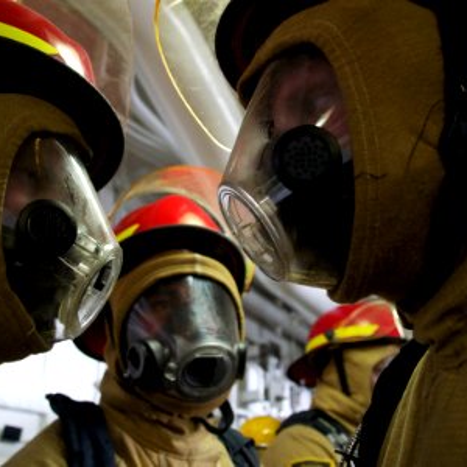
What is the real-world size of the helmet shell at (170,231) at its longest?

Approximately 1.1 ft.

What's the physical length of the gas mask at (293,173)?

Approximately 0.7 ft.

Of the gas mask at (293,173) and the helmet brim at (187,243), which lies nearer to the camera?

The gas mask.

distance camera the helmet shell at (170,231)

Approximately 4.7 ft.

